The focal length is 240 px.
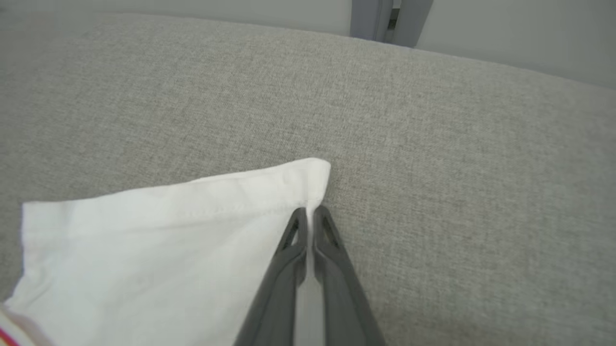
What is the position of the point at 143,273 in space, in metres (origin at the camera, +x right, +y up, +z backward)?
(-0.063, -0.039, -0.090)

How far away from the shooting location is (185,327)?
0.082 m

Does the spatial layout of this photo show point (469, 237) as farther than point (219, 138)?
No

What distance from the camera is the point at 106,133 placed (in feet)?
0.397

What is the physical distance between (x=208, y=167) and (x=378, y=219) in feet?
0.261

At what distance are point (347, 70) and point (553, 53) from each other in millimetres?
391

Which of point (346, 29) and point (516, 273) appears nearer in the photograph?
point (516, 273)

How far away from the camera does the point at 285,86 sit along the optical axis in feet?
0.423

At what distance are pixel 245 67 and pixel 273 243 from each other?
0.100 m

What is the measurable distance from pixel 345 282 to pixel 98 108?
0.511 feet

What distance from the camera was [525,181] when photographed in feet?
0.343

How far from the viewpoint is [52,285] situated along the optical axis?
0.288ft

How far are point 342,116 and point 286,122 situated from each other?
0.094 feet

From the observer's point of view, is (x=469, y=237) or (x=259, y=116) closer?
(x=469, y=237)

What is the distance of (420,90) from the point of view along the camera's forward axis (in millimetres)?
127

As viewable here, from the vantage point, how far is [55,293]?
87 millimetres

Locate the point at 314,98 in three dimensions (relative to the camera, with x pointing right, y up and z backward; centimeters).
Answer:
(0.4, 3.9, -12.5)

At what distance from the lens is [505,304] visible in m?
0.086

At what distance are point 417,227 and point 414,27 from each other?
1.221 feet

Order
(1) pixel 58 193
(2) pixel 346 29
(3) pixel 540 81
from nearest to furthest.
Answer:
(1) pixel 58 193, (3) pixel 540 81, (2) pixel 346 29

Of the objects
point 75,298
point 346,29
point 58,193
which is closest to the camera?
point 75,298

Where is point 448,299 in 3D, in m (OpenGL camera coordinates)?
(0.053, -0.048, -0.087)

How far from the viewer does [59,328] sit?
82 mm
